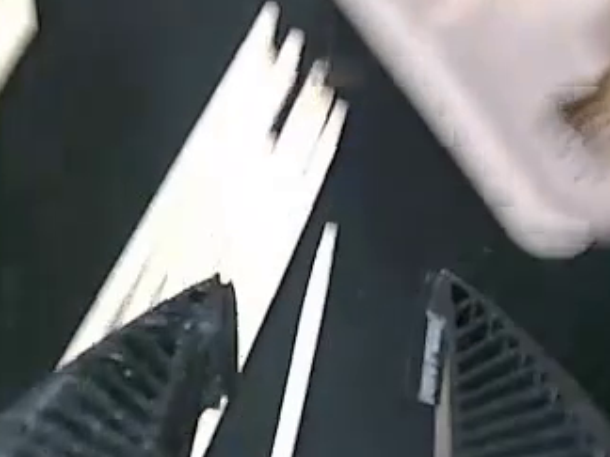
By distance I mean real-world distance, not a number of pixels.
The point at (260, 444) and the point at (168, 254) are 7 centimetres apart.
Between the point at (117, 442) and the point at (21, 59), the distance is 20 centimetres.
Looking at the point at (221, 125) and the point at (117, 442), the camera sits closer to the point at (117, 442).
